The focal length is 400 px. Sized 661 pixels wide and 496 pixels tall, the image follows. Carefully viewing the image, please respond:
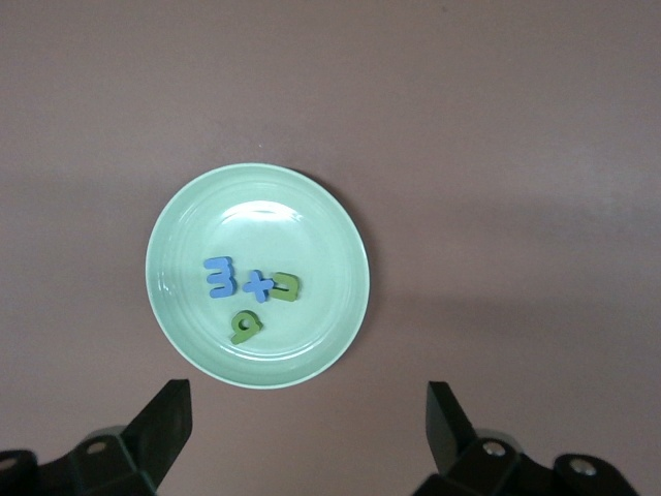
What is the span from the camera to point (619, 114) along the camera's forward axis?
1.044 feet

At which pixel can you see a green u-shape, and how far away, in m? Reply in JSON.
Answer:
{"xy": [287, 287], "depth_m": 0.367}

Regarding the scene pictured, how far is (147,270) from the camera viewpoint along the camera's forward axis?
1.161 feet

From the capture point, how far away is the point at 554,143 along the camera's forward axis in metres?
0.33

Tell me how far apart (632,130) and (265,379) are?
0.37m

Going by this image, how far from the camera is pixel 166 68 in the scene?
1.161ft

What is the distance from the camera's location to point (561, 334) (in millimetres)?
349

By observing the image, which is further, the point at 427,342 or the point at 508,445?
the point at 427,342

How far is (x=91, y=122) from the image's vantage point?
36.9cm

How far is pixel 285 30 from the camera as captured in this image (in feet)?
1.11

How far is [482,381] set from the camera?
36.4cm

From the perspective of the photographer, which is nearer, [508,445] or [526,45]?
[508,445]

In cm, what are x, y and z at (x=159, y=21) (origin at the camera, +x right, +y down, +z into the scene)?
(-15.3, -20.3, 34.9)

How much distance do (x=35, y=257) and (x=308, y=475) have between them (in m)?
0.35

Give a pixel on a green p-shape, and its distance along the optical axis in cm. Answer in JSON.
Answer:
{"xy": [247, 328], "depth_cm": 37.6}

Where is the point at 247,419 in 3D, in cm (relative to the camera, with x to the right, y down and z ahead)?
(-8.6, 16.6, 39.7)

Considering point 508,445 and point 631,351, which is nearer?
point 508,445

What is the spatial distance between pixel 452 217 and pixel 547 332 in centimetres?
13.2

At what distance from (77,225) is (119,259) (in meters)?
0.05
